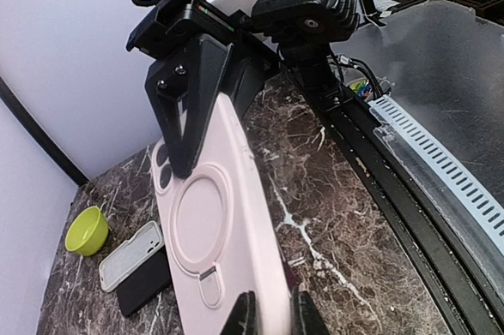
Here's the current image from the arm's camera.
<question>am I lined up on the pink case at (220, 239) to within 1.8 inches</question>
<answer>yes</answer>
<question>How far forward is the pink case, measured from the fingertips along where the gripper points?</question>
<answer>1.3 inches</answer>
